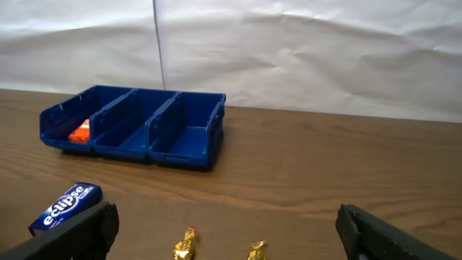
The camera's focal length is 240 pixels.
Turn the image a quarter turn anticlockwise: which of the gold-wrapped candy at (183, 249) or the blue pack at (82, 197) is then nearer the right-hand edge?
the gold-wrapped candy
Trimming the picture strip by strip from its top, does the blue pack survive longer than the gold-wrapped candy at (183, 249)?
no
Assuming grippers parked at each side edge of the image and the closer one picks things up, will the right gripper pick up the blue pack?
no
If you push the blue pack toward the centre of the photo, on which side of it are you, left or right?
left
If the image gets a direction arrow showing which way the gripper must move to reach the gold-wrapped candy at (183, 249), does it point left or right?
left
With sorted(objs, key=lambda o: o.x), would the blue three-compartment tray at (161, 125) appear before or after a detection at the image's centre column?
before
